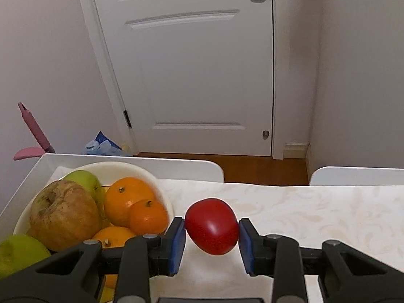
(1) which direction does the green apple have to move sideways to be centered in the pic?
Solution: right
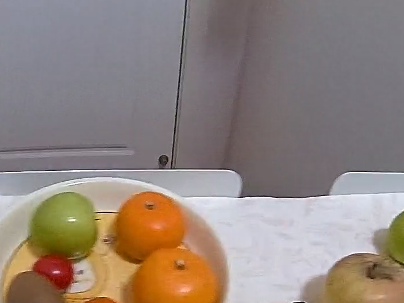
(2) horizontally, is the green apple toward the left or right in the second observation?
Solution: left
